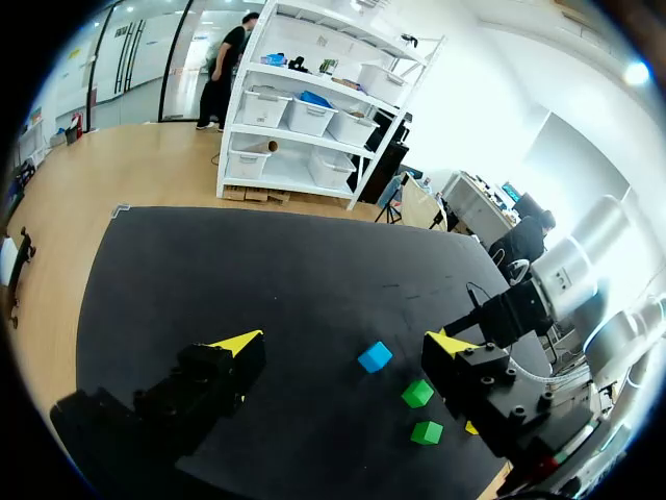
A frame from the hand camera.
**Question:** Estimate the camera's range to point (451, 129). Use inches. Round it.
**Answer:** I'd say 84 inches.

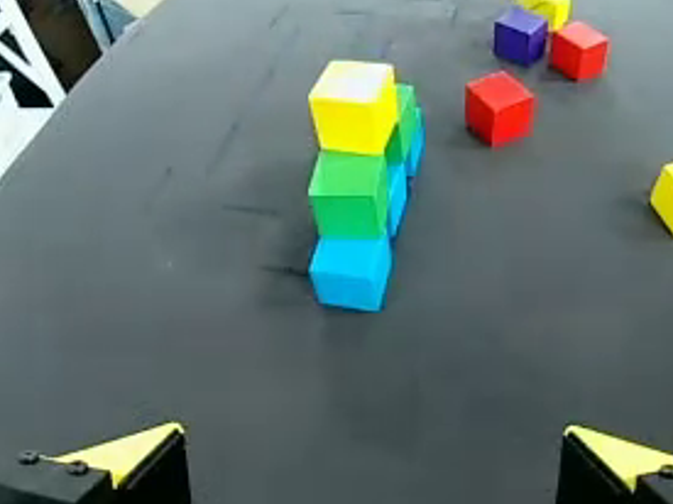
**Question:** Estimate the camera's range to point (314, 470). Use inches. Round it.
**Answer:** I'd say 8 inches.

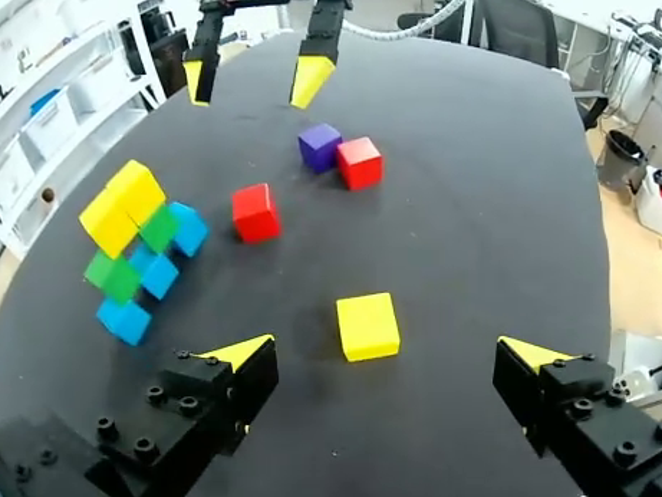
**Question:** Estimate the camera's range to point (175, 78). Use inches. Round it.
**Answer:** I'd say 62 inches.

